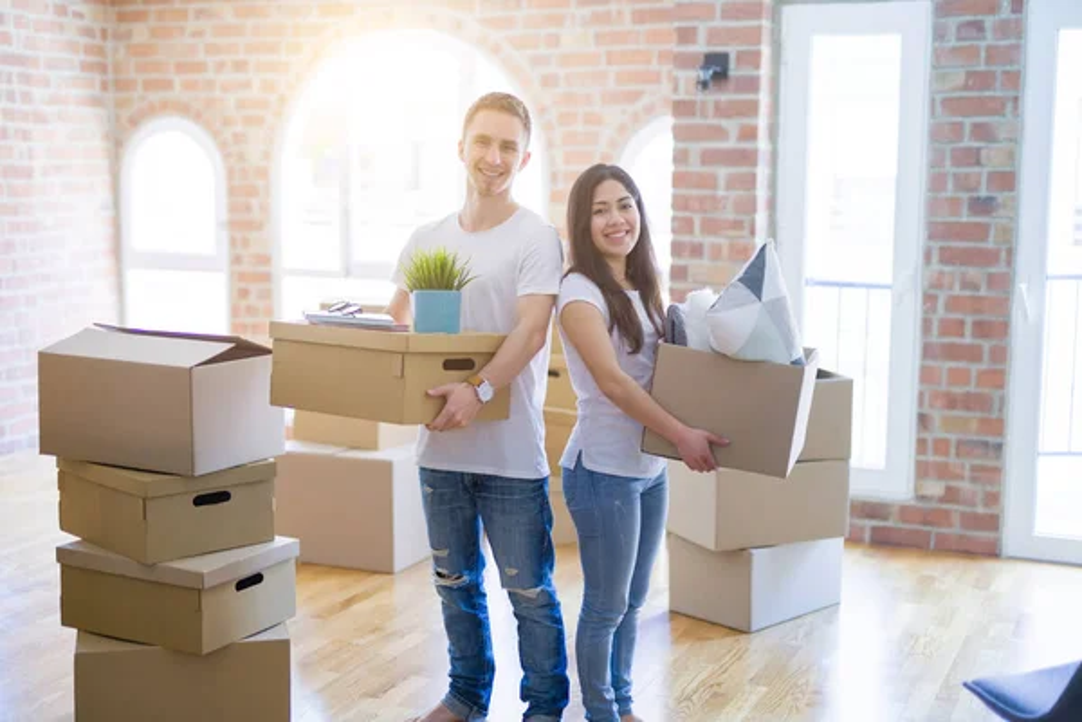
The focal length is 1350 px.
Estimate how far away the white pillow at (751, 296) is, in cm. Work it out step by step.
Edge pixels: (767, 240), (767, 362)
Physical span ~ 25.9 cm
Span in the image = 362 - 240 = 122 px
Distance = focal length * physical span / span in the image = 1350 * 25.9 / 122 = 286.6 cm
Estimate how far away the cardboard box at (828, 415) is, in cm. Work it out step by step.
Edge pixels: (839, 374), (820, 461)
Physical span ~ 26.2 cm
Span in the image = sqrt((839 - 820)**2 + (461 - 374)**2) = 89 px
Distance = focal length * physical span / span in the image = 1350 * 26.2 / 89 = 397.4 cm
